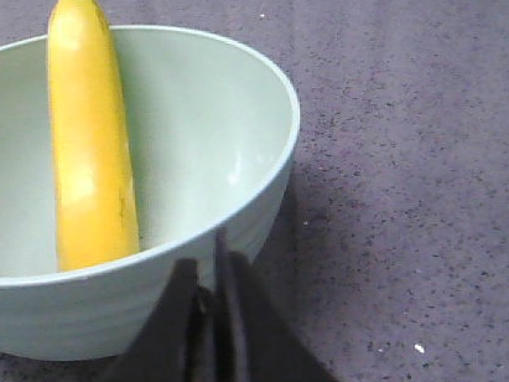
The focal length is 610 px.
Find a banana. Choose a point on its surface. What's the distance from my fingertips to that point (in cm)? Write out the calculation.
Where the fingertips would meet: at (214, 303), depth ~ 11.7 cm
Banana: at (94, 184), depth ~ 29.7 cm
Ahead = object depth - fingertip depth = 29.7 - 11.7 = 18.0 cm
Right of the fingertips ~ -5.4 cm
Down from the fingertips ~ -0.8 cm
Total distance = sqrt(ahead**2 + right**2 + down**2) = sqrt(18.0**2 + (-5.4)**2 + (-0.8)**2) = 18.8 cm
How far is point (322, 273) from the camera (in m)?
0.315
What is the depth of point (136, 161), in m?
0.366
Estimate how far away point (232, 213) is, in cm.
21.0
